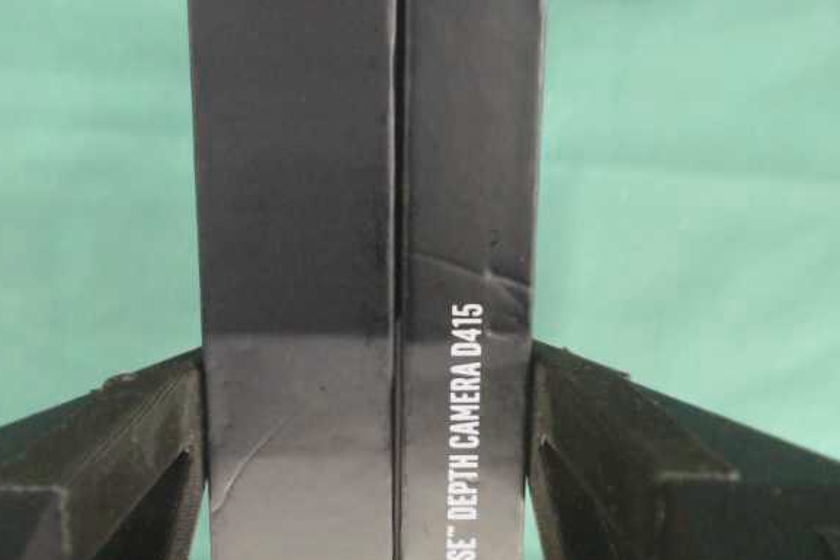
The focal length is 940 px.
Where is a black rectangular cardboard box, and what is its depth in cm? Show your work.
Pixel: (292, 53)
Edge pixels: (202, 310), (393, 310)
Size in the image = 393 - 202 = 191 px
Actual size ≈ 2.6 cm
Distance from the camera = focal length * actual size / size in the image = 940 * 2.6 / 191 = 12.8 cm
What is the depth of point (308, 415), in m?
0.13
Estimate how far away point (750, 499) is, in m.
0.09
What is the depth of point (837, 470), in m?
0.09
